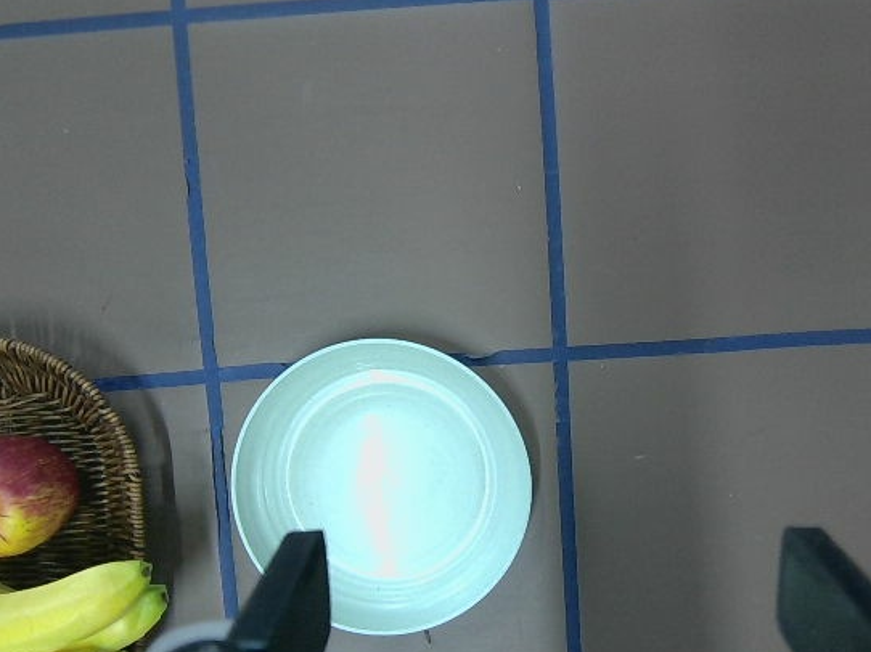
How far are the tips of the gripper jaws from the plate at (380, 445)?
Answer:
14.3in
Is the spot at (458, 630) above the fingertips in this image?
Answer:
no
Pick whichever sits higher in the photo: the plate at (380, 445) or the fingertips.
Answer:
the plate at (380, 445)
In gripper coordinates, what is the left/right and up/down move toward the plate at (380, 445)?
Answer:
3.9in to the left, 3.5in down
